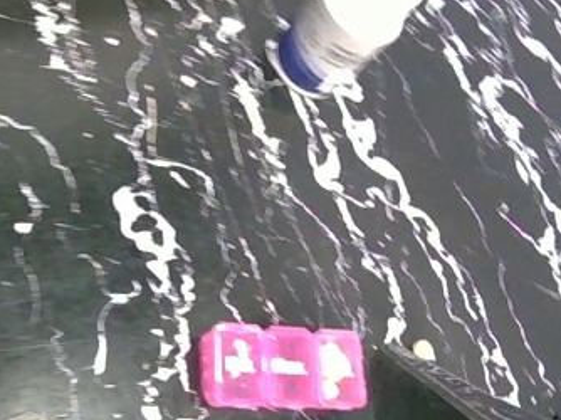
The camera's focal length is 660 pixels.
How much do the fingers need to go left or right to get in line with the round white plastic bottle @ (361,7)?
right: 9.5 centimeters
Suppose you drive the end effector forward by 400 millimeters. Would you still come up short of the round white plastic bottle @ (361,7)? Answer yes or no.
no
